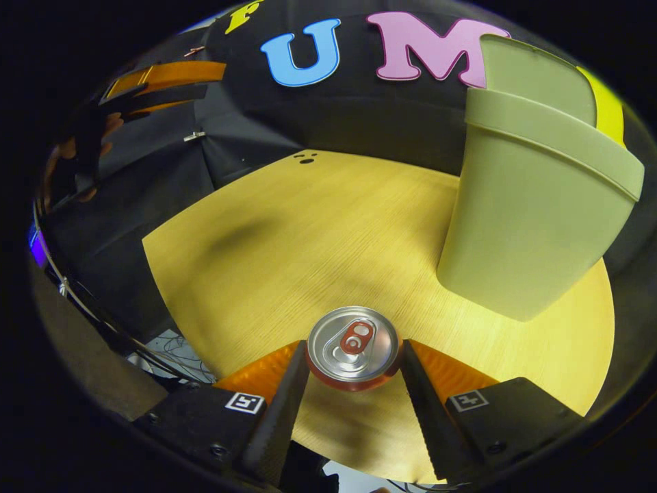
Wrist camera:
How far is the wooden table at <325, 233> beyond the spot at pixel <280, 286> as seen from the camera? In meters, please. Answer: 0.063
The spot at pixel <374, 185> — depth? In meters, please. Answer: 0.408
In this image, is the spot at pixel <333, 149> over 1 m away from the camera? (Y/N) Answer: N.
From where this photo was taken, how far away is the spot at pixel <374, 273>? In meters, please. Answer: 0.243
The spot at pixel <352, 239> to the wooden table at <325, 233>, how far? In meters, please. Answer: 0.042
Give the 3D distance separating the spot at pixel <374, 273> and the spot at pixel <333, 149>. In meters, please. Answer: 0.498
